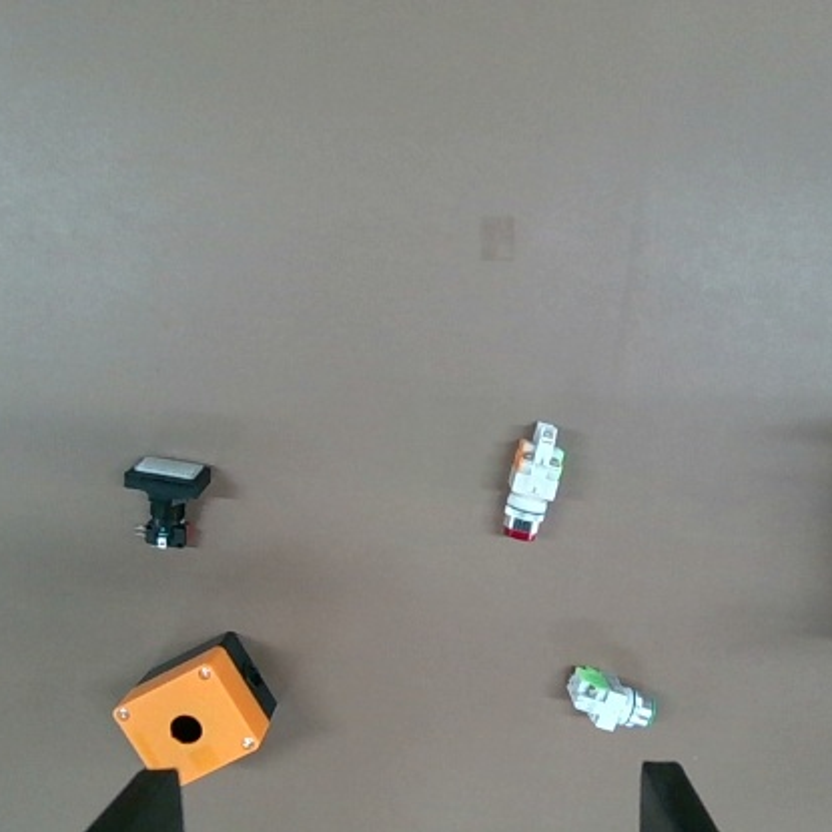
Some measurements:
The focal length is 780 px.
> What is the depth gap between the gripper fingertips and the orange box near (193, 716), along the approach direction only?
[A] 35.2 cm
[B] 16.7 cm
[A]
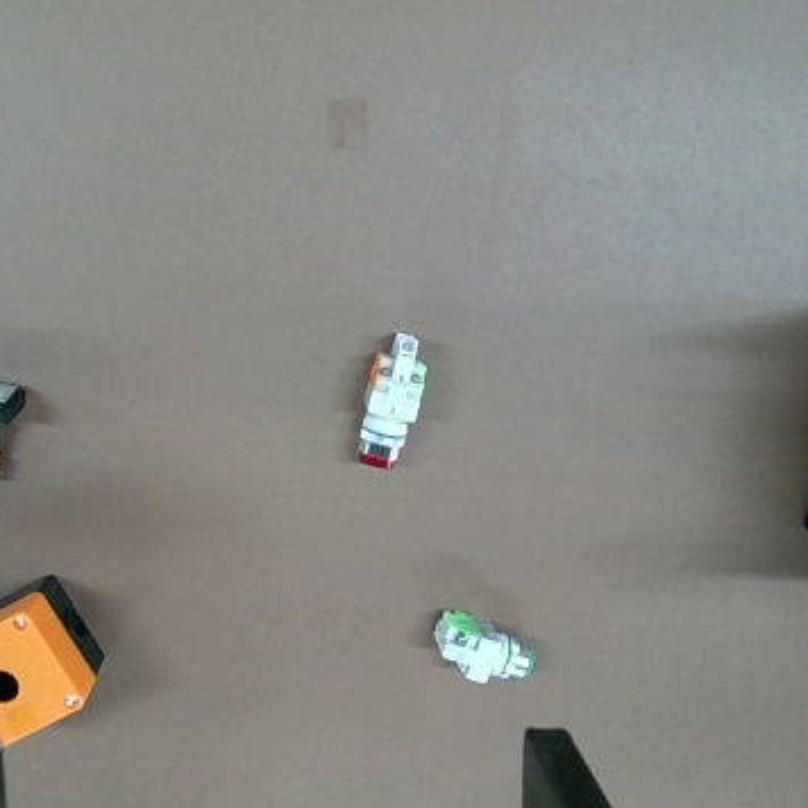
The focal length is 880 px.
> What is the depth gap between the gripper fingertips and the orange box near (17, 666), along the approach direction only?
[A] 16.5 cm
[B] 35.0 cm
[B]
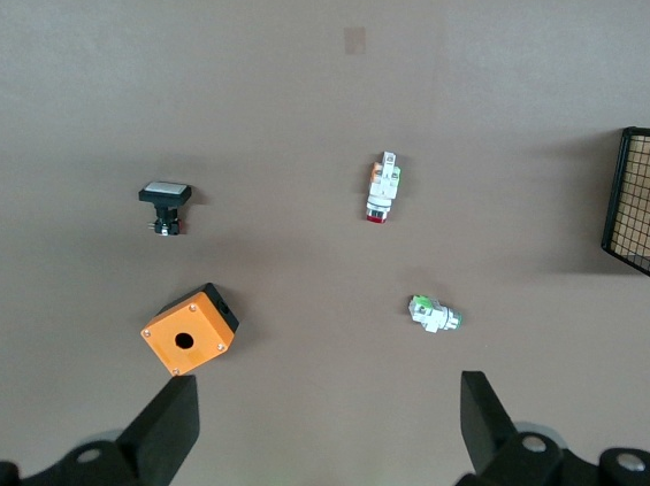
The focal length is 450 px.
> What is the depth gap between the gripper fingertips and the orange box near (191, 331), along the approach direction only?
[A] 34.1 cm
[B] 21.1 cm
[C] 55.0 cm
[A]
